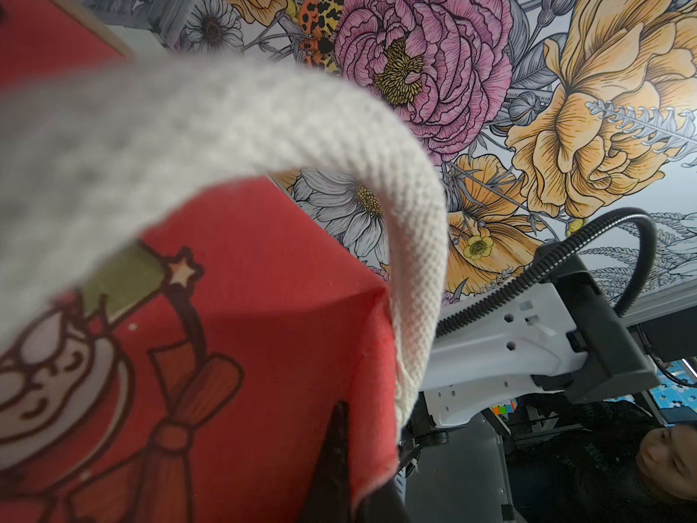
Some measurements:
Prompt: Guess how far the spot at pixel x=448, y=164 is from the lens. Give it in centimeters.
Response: ~59.8 cm

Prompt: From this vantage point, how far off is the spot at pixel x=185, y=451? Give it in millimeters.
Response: ~87 mm

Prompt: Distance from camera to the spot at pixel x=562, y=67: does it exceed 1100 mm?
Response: nope

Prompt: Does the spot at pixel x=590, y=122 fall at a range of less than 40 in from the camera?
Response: yep

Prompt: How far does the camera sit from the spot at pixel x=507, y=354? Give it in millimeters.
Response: ~212 mm

